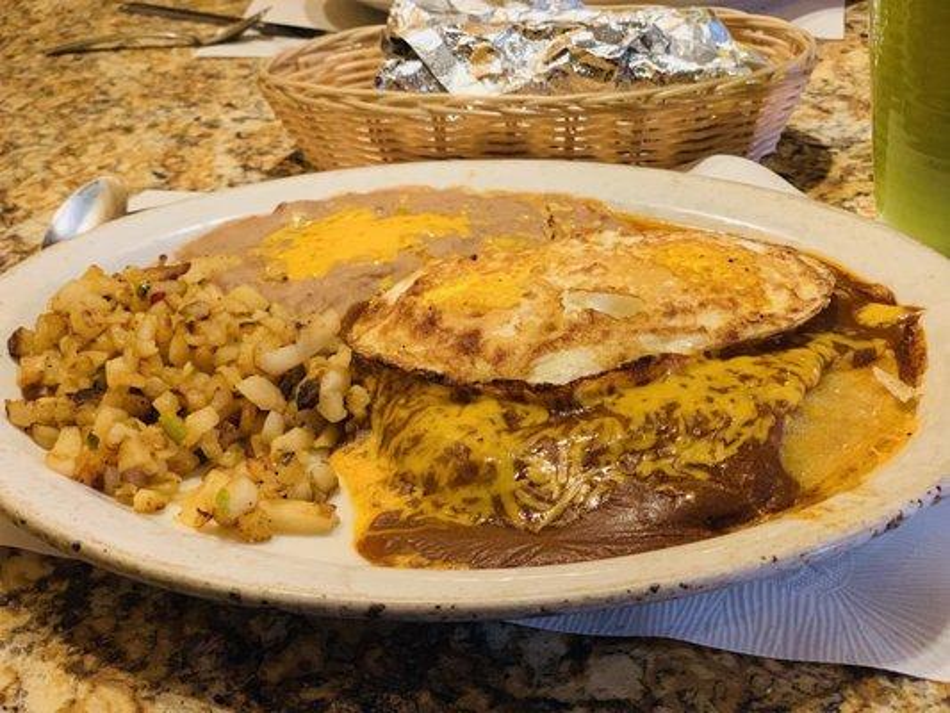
Of the two, the silver fork and the wicker basket, which one is farther back? Answer: Between the silver fork and the wicker basket, the more distant from the lens is the silver fork.
Estimate the actual length of the wicker basket. Report lengths in mm. Answer: The maximum extent of the wicker basket is roughly 199 mm.
Straight-line distance, the fried egg @ x=587, y=303 to the wicker basket @ x=533, y=123, in mm? Answer: Measured point to point, the fried egg @ x=587, y=303 and the wicker basket @ x=533, y=123 are 170 mm apart.
I want to know how far the fried egg is from the camera. Report lengths in mm. Answer: The photo places the fried egg at a depth of 505 mm.
Please, the length of the fried egg, in mm? Answer: The object referred to as the fried egg is roughly 143 mm long.
